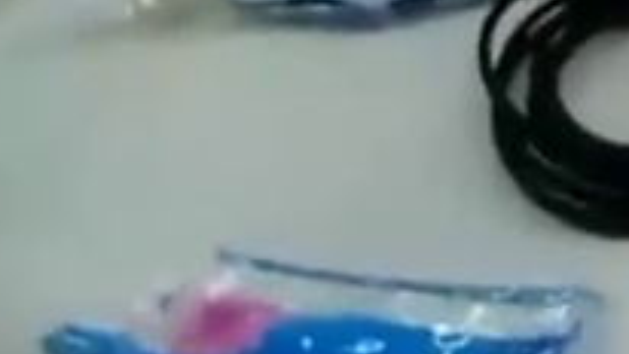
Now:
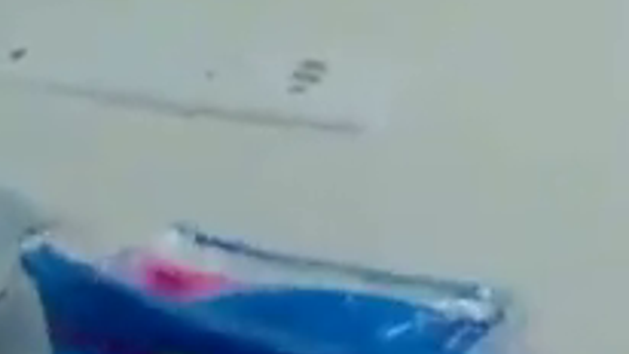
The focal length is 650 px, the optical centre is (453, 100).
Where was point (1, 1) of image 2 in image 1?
out of view
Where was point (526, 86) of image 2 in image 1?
out of view
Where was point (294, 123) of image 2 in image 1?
out of view
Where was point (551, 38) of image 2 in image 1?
out of view
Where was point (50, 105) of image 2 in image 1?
out of view
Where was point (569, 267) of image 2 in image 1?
out of view
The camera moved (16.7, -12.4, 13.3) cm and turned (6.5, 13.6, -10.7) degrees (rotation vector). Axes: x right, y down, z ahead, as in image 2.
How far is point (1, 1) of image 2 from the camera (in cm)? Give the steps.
Match in image 1: out of view, so can't triangulate
Estimated depth: about 40.2 cm
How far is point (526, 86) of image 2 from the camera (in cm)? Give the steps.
Match in image 1: out of view, so can't triangulate
Estimated depth: about 28.6 cm
